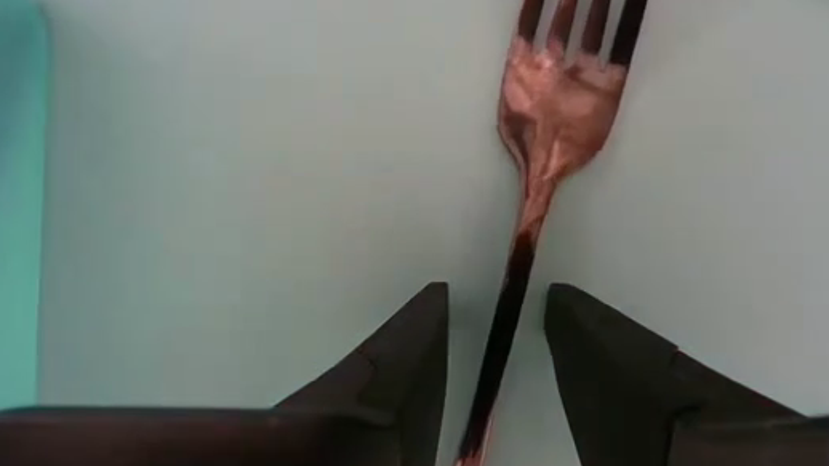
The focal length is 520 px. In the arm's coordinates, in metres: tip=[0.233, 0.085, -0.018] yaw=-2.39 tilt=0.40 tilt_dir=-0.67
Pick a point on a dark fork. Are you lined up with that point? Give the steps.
Dark fork: pixel (549, 128)
Spot straight below the gripper: (497, 303)
Gap right in the picture ≈ 0.010 m
Gap up in the picture ≈ 0.036 m
Picture right, in the arm's axes = (cos(yaw), sin(yaw)) = (cos(-2.39), sin(-2.39)) = (-0.731, -0.683)
Picture up, in the arm's axes = (-sin(yaw), cos(yaw)) = (0.683, -0.731)
Move = gap right × picture right + gap up × picture up = 0.010 × (-0.731, -0.683) + 0.036 × (0.683, -0.731) = (0.017, -0.033) m
Goal = tip + move = (0.233, 0.085) + (0.017, -0.033) = (0.250, 0.052) m
Distance to move = √(0.017² + (-0.033)²) = 0.037 m
Lined up (within 0.02 m)? 0.037 ≥ 0.02, so no
